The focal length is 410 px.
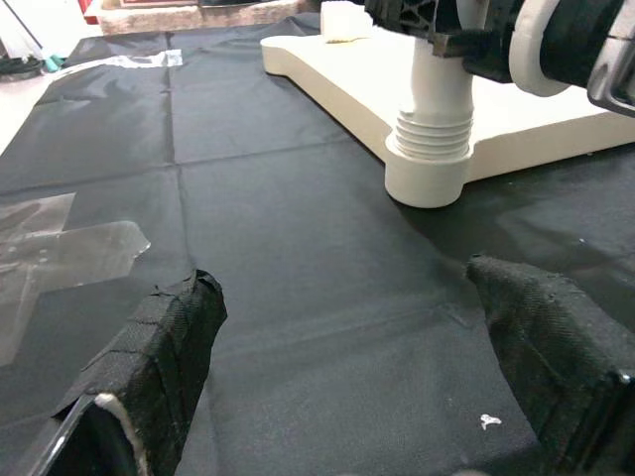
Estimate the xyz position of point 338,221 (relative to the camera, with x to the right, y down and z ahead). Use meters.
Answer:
(0.014, -0.013, 0.265)

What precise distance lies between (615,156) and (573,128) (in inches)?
2.31

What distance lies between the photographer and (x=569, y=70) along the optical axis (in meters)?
0.164

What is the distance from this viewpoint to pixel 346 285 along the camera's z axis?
219 mm

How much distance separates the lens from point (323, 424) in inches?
6.32

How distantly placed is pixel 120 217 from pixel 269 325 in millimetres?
142

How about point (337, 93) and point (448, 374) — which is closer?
point (448, 374)

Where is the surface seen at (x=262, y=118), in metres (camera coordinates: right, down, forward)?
(-0.054, -0.122, 0.399)

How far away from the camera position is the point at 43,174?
0.319 metres

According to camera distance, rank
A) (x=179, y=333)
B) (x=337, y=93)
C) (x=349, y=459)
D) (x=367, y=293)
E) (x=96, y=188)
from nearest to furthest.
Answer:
(x=179, y=333) → (x=349, y=459) → (x=367, y=293) → (x=96, y=188) → (x=337, y=93)

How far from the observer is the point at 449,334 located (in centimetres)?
19.2

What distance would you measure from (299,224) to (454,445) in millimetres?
155

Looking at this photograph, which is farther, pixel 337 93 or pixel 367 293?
pixel 337 93

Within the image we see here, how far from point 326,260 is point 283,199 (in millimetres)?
73

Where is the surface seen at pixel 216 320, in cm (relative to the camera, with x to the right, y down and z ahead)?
(-2.4, 1.9, 9.7)

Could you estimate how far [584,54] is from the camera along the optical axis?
156 millimetres

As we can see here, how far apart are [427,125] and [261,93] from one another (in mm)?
266

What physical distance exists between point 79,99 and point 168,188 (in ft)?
0.812

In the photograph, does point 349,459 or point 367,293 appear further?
point 367,293

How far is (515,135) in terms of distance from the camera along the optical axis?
280 millimetres

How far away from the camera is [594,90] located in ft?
0.506

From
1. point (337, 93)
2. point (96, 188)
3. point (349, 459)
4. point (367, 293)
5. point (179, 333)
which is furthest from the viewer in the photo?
point (337, 93)

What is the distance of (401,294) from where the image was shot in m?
0.213
